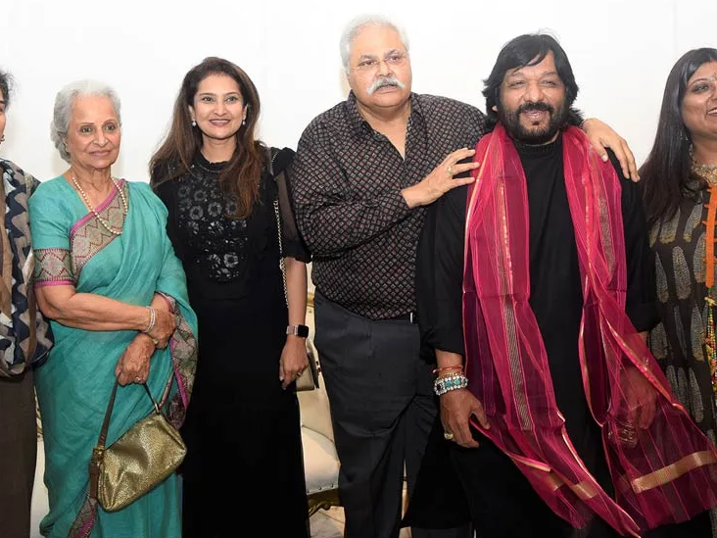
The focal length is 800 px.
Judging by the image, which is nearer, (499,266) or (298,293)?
(499,266)

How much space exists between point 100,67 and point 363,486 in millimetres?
2155

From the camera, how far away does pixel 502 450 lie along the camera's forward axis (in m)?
2.32

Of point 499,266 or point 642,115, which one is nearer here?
point 499,266

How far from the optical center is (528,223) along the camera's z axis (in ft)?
7.61

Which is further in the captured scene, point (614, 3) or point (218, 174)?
point (614, 3)

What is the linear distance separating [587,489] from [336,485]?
107cm

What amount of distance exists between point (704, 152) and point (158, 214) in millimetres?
1709

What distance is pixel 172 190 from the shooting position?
2.60 meters

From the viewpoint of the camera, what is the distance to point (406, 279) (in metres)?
2.52

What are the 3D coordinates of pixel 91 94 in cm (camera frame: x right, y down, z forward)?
(-82, -54, 242)

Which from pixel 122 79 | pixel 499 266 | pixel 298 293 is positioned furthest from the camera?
pixel 122 79

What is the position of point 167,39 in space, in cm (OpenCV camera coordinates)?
(-87, -104, 358)

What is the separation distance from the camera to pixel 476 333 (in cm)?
232

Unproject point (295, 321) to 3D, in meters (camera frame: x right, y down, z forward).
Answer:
(-0.21, 0.18, 2.70)

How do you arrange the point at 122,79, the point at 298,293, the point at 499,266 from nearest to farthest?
the point at 499,266
the point at 298,293
the point at 122,79

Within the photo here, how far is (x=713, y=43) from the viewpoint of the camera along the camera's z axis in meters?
4.01

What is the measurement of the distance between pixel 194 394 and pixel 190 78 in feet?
3.41

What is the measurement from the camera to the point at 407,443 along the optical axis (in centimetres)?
259

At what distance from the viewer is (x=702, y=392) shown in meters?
2.45

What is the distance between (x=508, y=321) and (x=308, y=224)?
0.68m

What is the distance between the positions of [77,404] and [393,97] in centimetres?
136

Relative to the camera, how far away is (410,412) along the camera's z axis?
2.58 meters
